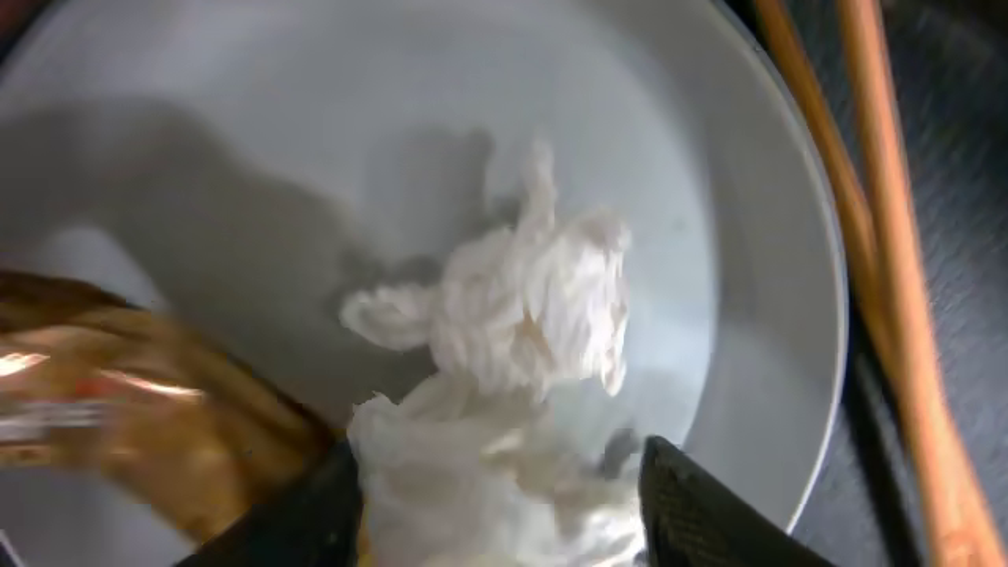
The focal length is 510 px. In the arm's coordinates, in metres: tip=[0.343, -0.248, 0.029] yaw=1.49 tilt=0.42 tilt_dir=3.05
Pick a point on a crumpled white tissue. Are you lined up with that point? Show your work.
Crumpled white tissue: at (520, 337)
Where the gripper would land: (500, 446)
Offset right in the picture ≈ 0.004 m
Offset up in the picture ≈ 0.021 m
Picture right, in the arm's axes = (cos(yaw), sin(yaw)) = (cos(1.49), sin(1.49)) = (0.081, 0.997)
Picture up, in the arm's axes = (-sin(yaw), cos(yaw)) = (-0.997, 0.081)
Move = offset right × picture right + offset up × picture up = 0.004 × (0.081, 0.997) + 0.021 × (-0.997, 0.081) = (-0.021, 0.006) m
New position = tip + move = (0.343, -0.248) + (-0.021, 0.006) = (0.322, -0.242) m
Distance to move = √((-0.021)² + 0.006²) = 0.022 m
Lined up (within 0.02 m)? 0.022 ≥ 0.02, so no
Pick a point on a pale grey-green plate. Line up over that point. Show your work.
Pale grey-green plate: at (709, 189)
Where the gripper would land: (500, 446)
Offset right in the picture ≈ 0.052 m
Offset up in the picture ≈ 0.057 m
Picture right, in the arm's axes = (cos(yaw), sin(yaw)) = (cos(1.49), sin(1.49)) = (0.081, 0.997)
Picture up, in the arm's axes = (-sin(yaw), cos(yaw)) = (-0.997, 0.081)
Move = offset right × picture right + offset up × picture up = 0.052 × (0.081, 0.997) + 0.057 × (-0.997, 0.081) = (-0.053, 0.056) m
New position = tip + move = (0.343, -0.248) + (-0.053, 0.056) = (0.290, -0.192) m
Distance to move = √((-0.053)² + 0.056²) = 0.077 m
Already lined up (within 0.02 m)? 0.077 ≥ 0.02, so no
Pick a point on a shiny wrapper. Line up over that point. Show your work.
Shiny wrapper: at (128, 411)
Where the gripper would land: (500, 446)
Offset right in the picture ≈ -0.079 m
Offset up in the picture ≈ 0.007 m
Picture right, in the arm's axes = (cos(yaw), sin(yaw)) = (cos(1.49), sin(1.49)) = (0.081, 0.997)
Picture up, in the arm's axes = (-sin(yaw), cos(yaw)) = (-0.997, 0.081)
Move = offset right × picture right + offset up × picture up = -0.079 × (0.081, 0.997) + 0.007 × (-0.997, 0.081) = (-0.013, -0.078) m
New position = tip + move = (0.343, -0.248) + (-0.013, -0.078) = (0.330, -0.326) m
Distance to move = √((-0.013)² + (-0.078)²) = 0.079 m
Already lined up (within 0.02 m)? 0.079 ≥ 0.02, so no
